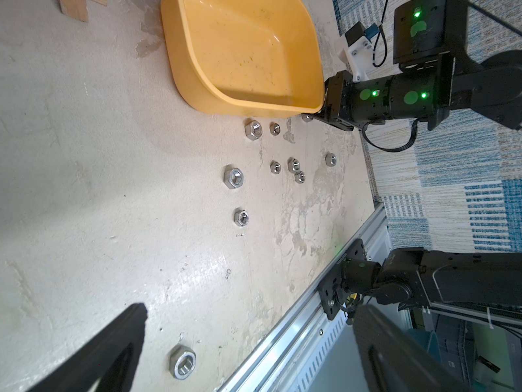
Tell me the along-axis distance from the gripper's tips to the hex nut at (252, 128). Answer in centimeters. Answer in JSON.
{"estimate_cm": 25.4}

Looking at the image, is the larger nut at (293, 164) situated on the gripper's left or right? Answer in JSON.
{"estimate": "right"}

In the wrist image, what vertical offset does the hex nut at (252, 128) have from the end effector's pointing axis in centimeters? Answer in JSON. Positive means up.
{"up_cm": 2.0}

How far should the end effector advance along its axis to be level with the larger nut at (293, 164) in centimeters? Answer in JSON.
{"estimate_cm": 29.0}

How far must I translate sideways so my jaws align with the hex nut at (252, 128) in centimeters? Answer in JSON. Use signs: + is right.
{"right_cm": -0.3}

